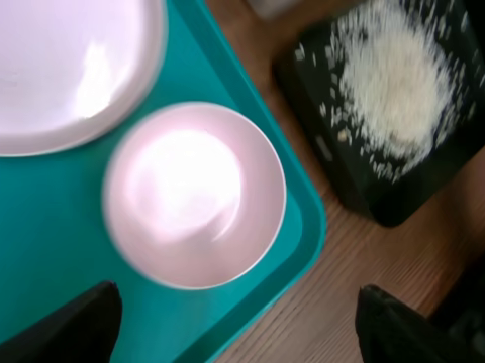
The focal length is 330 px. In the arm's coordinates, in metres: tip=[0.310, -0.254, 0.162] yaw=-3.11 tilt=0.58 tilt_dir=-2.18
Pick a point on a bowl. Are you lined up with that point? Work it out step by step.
Bowl: at (195, 197)
Going straight down, the gripper lands at: (162, 229)
Gap right in the image ≈ 0.025 m
Gap up in the image ≈ 0.022 m
Image right, in the arm's axes = (cos(yaw), sin(yaw)) = (cos(-3.11), sin(-3.11)) = (-1.000, -0.032)
Image up, in the arm's axes = (-sin(yaw), cos(yaw)) = (0.032, -1.000)
Move = gap right × image right + gap up × image up = 0.025 × (-1.000, -0.032) + 0.022 × (0.032, -1.000) = (-0.024, -0.023) m
New position = tip + move = (0.310, -0.254) + (-0.024, -0.023) = (0.286, -0.277) m
Distance to move = √((-0.024)² + (-0.023)²) = 0.033 m
Lined up (within 0.02 m)? 0.033 ≥ 0.02, so no
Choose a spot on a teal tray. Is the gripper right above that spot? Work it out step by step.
Teal tray: at (15, 251)
Going straight down, the gripper lands at: (162, 229)
Gap right in the image ≈ -0.092 m
Gap up in the image ≈ -0.013 m
Image right, in the arm's axes = (cos(yaw), sin(yaw)) = (cos(-3.11), sin(-3.11)) = (-1.000, -0.032)
Image up, in the arm's axes = (-sin(yaw), cos(yaw)) = (0.032, -1.000)
Move = gap right × image right + gap up × image up = -0.092 × (-1.000, -0.032) + (-0.013) × (0.032, -1.000) = (0.092, 0.016) m
New position = tip + move = (0.310, -0.254) + (0.092, 0.016) = (0.402, -0.238) m
Distance to move = √(0.092² + 0.016²) = 0.093 m
Lined up (within 0.02 m)? 0.093 ≥ 0.02, so no
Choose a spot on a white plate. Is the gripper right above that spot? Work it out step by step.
White plate: at (38, 67)
Going straight down, the gripper lands at: (162, 229)
Gap right in the image ≈ -0.079 m
Gap up in the image ≈ 0.108 m
Image right, in the arm's axes = (cos(yaw), sin(yaw)) = (cos(-3.11), sin(-3.11)) = (-1.000, -0.032)
Image up, in the arm's axes = (-sin(yaw), cos(yaw)) = (0.032, -1.000)
Move = gap right × image right + gap up × image up = -0.079 × (-1.000, -0.032) + 0.108 × (0.032, -1.000) = (0.082, -0.105) m
New position = tip + move = (0.310, -0.254) + (0.082, -0.105) = (0.392, -0.359) m
Distance to move = √(0.082² + (-0.105)²) = 0.133 m
Lined up (within 0.02 m)? 0.133 ≥ 0.02, so no
